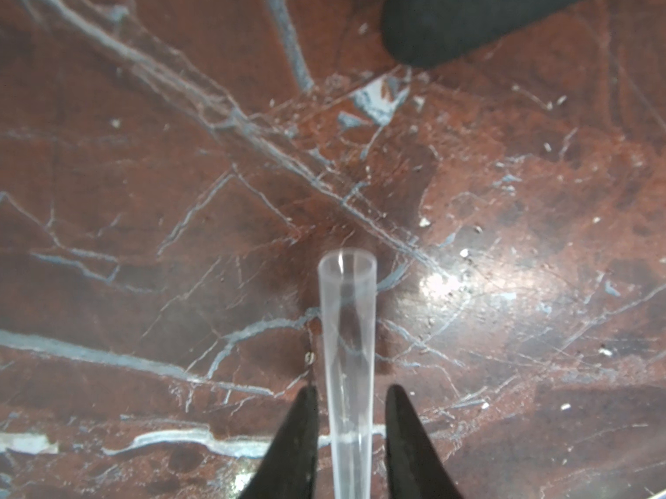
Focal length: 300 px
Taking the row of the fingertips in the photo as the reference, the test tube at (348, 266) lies above it.
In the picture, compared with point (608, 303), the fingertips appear lower.
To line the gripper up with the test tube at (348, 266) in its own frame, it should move 0.1 cm to the left and 4.1 cm up.
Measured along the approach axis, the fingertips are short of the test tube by 1.2 cm.
